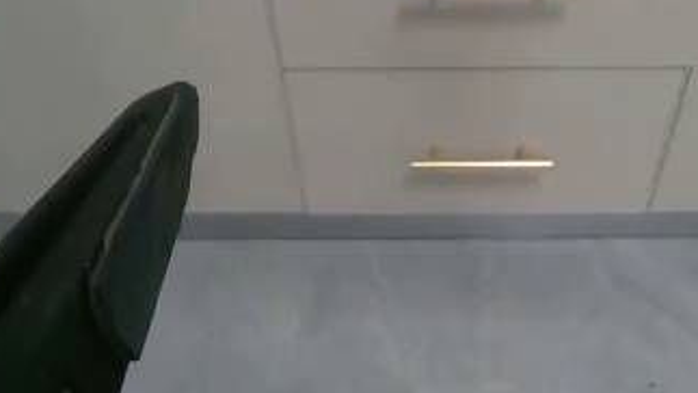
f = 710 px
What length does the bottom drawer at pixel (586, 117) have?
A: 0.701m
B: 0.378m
B: 0.378m
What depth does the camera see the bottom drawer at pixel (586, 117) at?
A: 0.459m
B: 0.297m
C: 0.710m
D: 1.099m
C: 0.710m
